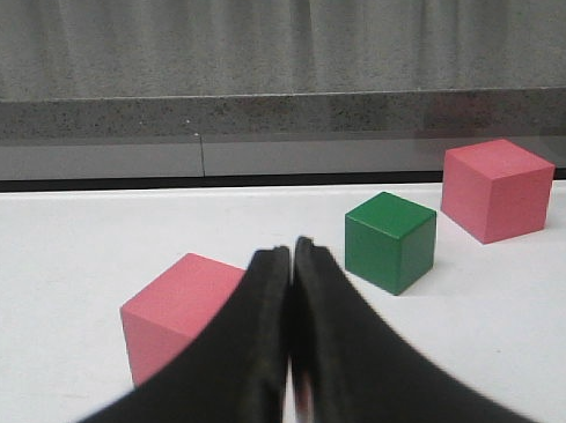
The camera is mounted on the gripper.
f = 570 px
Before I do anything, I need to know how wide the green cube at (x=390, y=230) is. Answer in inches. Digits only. 2.8
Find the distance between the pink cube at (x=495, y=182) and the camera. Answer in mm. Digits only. 439
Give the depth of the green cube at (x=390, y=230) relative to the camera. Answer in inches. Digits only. 15.5
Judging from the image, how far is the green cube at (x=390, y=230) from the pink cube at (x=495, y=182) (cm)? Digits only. 10.4
